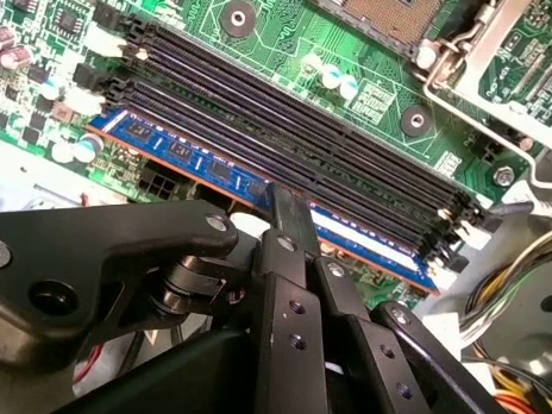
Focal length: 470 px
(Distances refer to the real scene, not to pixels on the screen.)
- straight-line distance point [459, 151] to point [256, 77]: 0.084 m
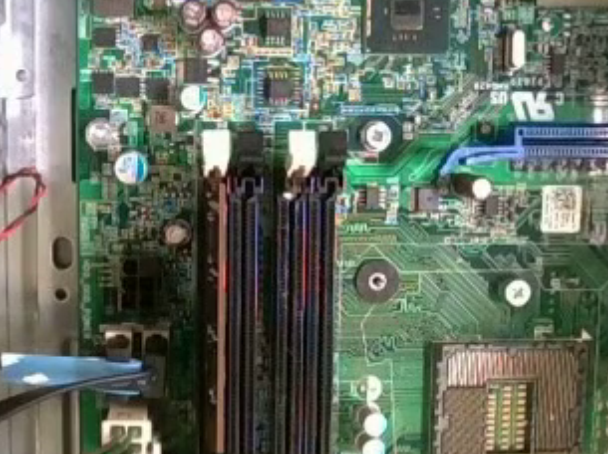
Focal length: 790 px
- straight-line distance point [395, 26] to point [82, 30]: 0.082 m
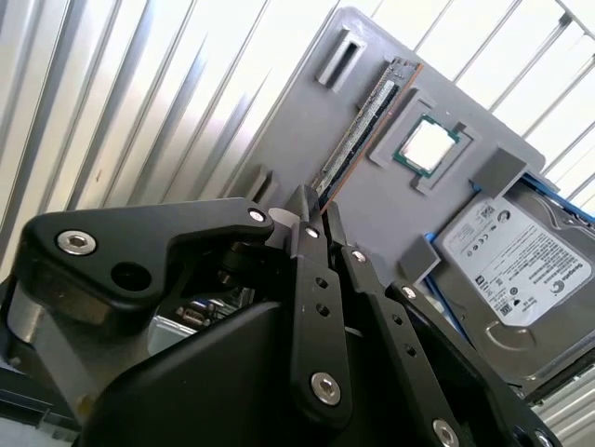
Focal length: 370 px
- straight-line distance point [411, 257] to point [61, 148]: 0.293 m
